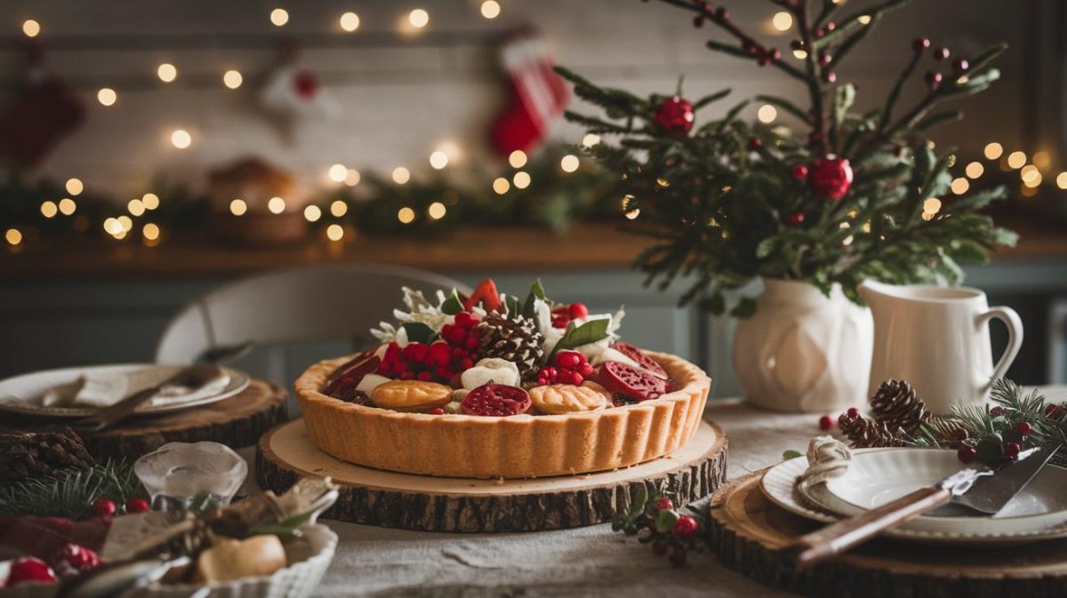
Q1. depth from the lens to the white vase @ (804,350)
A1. The white vase @ (804,350) lies at roughly 140.8 centimetres from the camera.

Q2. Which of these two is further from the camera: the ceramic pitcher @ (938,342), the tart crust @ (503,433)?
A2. Of the ceramic pitcher @ (938,342) and the tart crust @ (503,433), the one farther from the camera is the ceramic pitcher.

